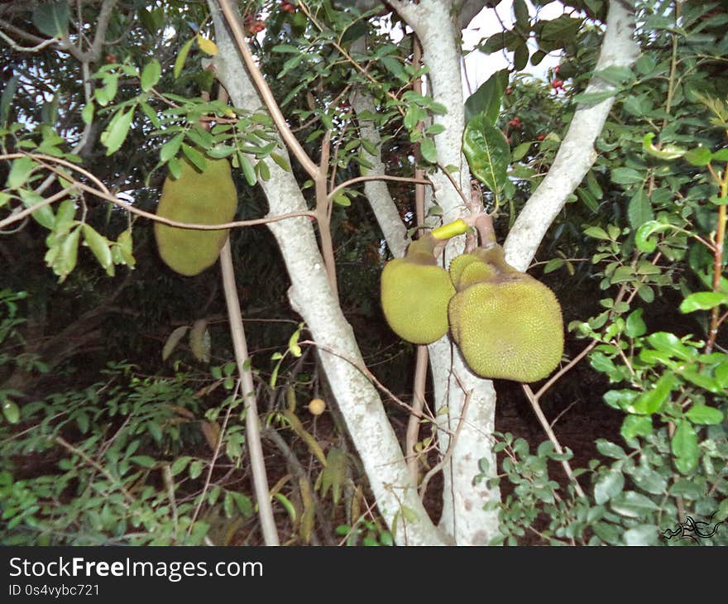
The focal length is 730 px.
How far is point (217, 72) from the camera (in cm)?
181.6
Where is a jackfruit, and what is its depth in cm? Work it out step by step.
Pixel: (505, 318)
Opposite edges: (460, 257), (543, 376)
Size in the image = sqrt((543 - 460)^2 + (376 - 257)^2) = 145 px
Physical size ≈ 31.0 cm
Distance from the camera = focal length * physical size / size in the image = 730 * 31.0 / 145 = 156.1 cm
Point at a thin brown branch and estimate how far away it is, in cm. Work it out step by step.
Pixel: (247, 400)
Opposite edges: (225, 243), (272, 544)
Size in the image = sqrt((272 - 225)^2 + (544 - 243)^2) = 305 px
Physical size ≈ 78.6 cm
Distance from the camera = focal length * physical size / size in the image = 730 * 78.6 / 305 = 188.1 cm
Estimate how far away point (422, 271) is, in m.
1.800
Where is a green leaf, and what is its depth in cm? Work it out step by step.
Pixel: (486, 152)
Opposite edges: (475, 117), (497, 193)
Size in the image = sqrt((497 - 475)^2 + (193 - 117)^2) = 79 px
Physical size ≈ 17.8 cm
Distance from the camera = focal length * physical size / size in the image = 730 * 17.8 / 79 = 164.5 cm
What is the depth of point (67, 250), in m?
1.365
